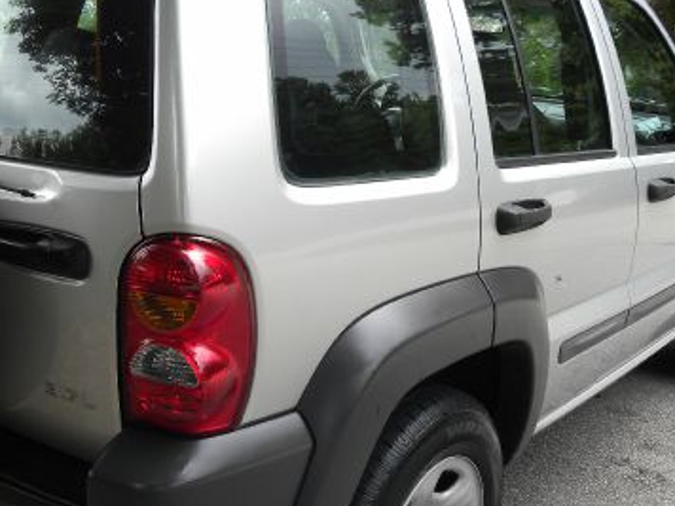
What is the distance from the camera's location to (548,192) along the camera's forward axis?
241 centimetres

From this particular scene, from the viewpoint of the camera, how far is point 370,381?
176 centimetres

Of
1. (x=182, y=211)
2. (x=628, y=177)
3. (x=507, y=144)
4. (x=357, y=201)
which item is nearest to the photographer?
(x=182, y=211)

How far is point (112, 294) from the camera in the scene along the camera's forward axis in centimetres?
158

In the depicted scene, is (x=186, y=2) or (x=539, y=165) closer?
(x=186, y=2)

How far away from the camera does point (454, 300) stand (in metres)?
2.01

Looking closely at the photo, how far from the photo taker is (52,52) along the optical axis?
174 centimetres

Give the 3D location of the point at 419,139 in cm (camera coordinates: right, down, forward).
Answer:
(19, -26, 202)

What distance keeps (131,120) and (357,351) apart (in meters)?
0.65

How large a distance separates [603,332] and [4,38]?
2066mm

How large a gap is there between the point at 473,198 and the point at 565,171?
512mm

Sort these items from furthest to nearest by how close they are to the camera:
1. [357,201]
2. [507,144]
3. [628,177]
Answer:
[628,177], [507,144], [357,201]

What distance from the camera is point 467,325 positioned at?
6.67 ft

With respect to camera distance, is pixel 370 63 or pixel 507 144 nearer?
pixel 370 63

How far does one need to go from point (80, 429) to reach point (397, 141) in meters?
0.94

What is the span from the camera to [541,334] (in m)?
2.37

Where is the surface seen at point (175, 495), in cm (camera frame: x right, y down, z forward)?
(-29, 43, 149)

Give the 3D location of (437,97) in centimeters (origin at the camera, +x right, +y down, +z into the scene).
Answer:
(24, -37, 208)

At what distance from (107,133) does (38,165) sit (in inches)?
7.4

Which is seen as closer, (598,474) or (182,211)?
(182,211)

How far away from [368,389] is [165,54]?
77 cm

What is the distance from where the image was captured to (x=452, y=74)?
2116mm

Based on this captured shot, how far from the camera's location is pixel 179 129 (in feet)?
4.96
